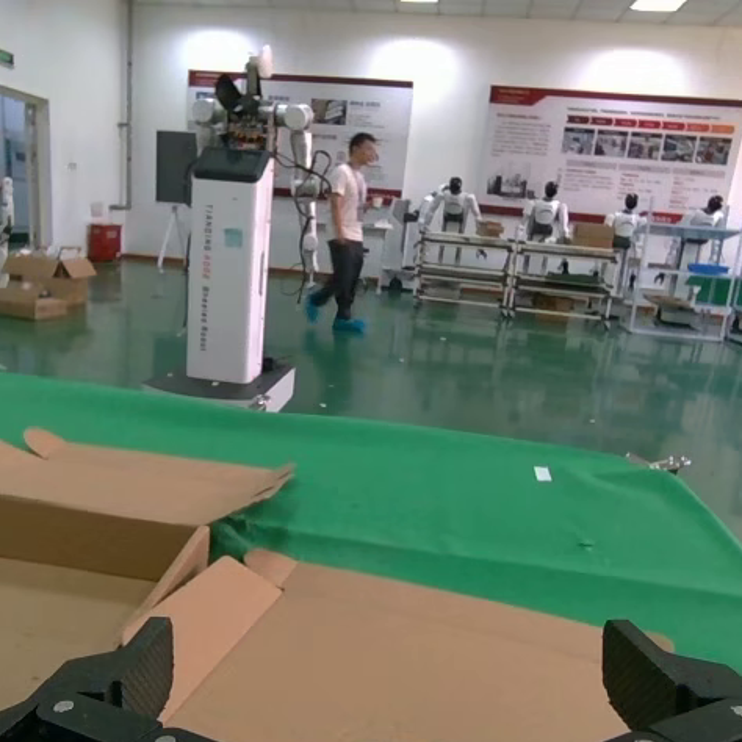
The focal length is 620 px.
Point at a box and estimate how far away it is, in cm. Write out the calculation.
Location: (590, 235)
Opposite edges: (573, 233), (612, 237)
Apparent size = sqrt((612 - 573)^2 + (237 - 233)^2) = 39 px
Actual size ≈ 37.6 cm
Distance = focal length * actual size / apparent size = 620 * 37.6 / 39 = 597.7 cm
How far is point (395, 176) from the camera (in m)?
6.574
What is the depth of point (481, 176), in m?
6.492
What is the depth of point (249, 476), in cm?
63.5
